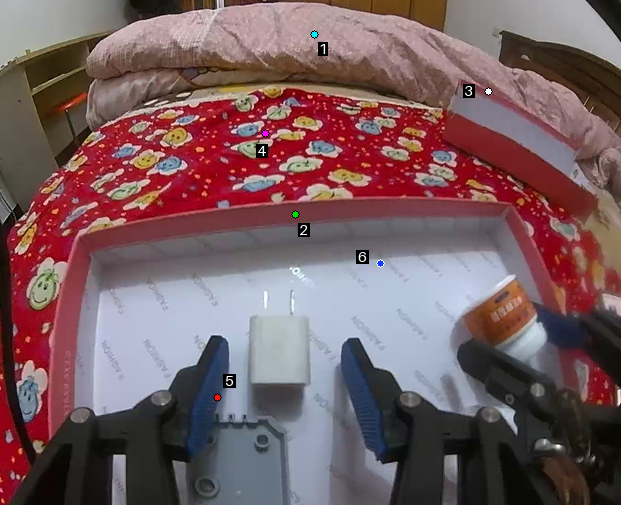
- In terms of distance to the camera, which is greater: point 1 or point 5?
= point 1
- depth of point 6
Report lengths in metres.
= 0.165
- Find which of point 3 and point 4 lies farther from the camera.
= point 3
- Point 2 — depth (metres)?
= 0.144
